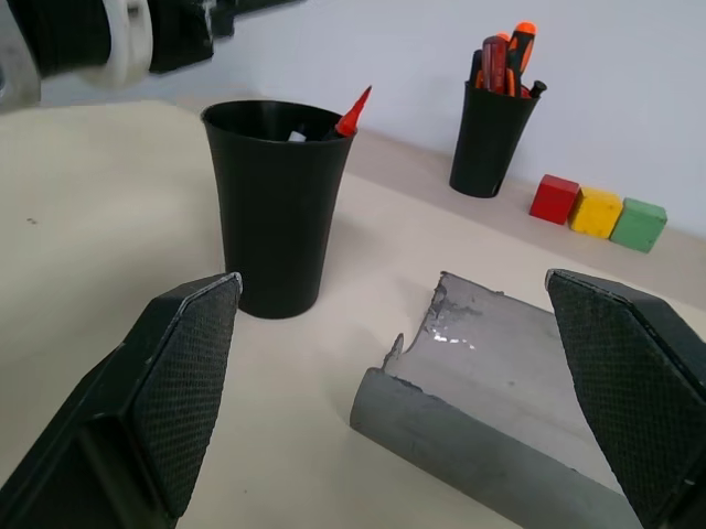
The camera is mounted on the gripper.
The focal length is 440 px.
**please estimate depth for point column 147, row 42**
The camera is 155 mm from point column 147, row 42.

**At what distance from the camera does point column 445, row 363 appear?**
Estimated at 251 mm.

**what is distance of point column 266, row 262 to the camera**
Approximately 245 mm.

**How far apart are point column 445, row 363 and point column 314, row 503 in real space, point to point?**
My estimate is 111 mm.

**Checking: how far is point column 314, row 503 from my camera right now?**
It's about 172 mm away.

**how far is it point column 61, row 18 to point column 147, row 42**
About 27 mm apart.

